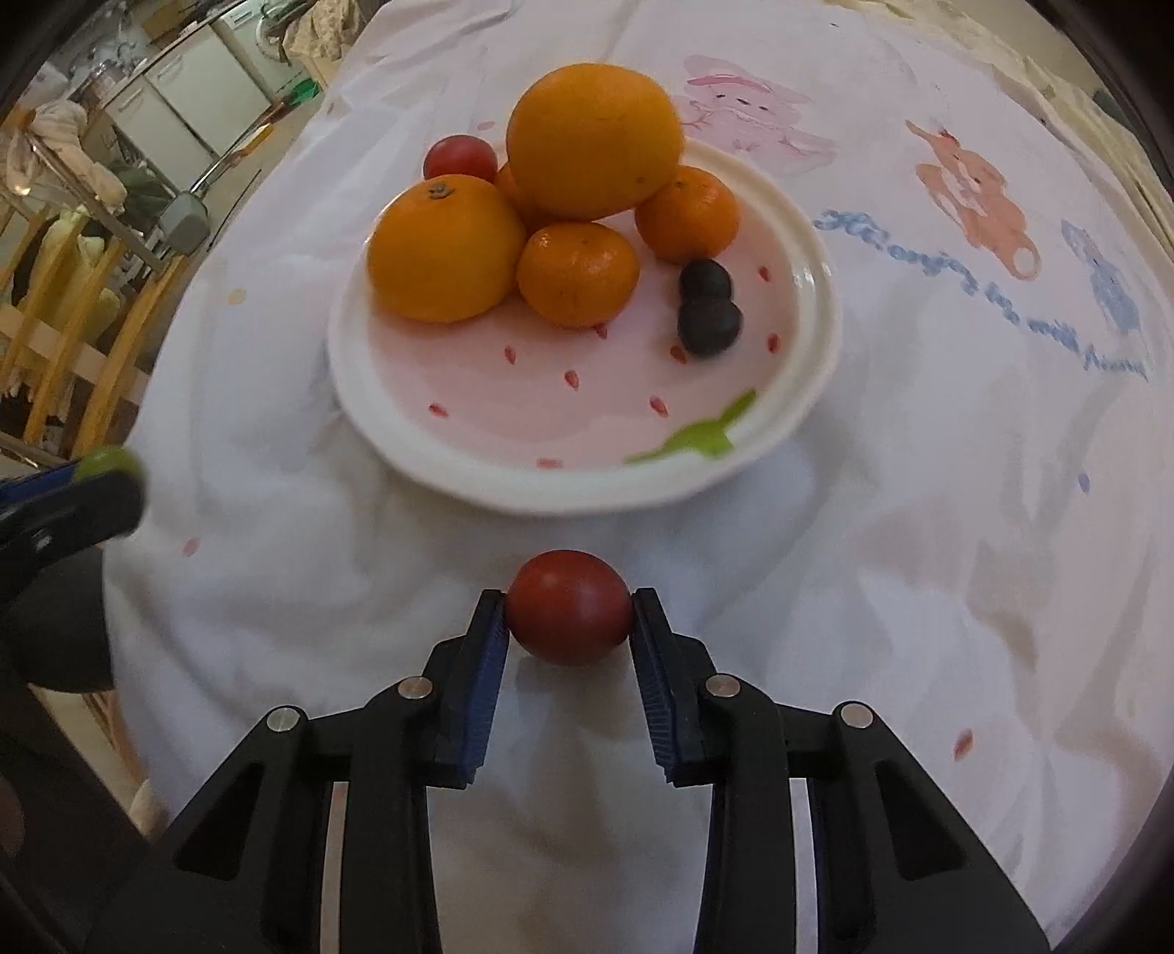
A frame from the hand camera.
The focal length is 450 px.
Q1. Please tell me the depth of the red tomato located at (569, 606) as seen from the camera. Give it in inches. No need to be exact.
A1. Around 4 in.

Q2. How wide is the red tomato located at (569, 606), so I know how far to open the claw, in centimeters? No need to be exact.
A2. Around 3 cm.

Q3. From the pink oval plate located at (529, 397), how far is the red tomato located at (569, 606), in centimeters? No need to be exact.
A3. Around 9 cm.

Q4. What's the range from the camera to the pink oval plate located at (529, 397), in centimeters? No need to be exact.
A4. Around 16 cm.

